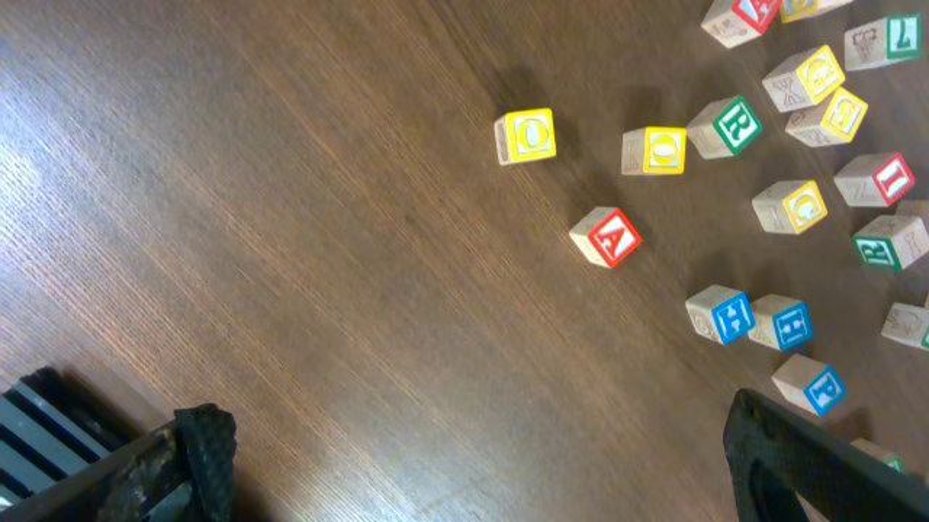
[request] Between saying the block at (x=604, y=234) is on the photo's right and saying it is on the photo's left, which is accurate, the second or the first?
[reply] The first
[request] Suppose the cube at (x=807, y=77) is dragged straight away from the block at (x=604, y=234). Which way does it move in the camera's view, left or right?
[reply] Right
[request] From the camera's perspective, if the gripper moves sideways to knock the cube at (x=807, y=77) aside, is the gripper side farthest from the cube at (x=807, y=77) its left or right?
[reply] Left
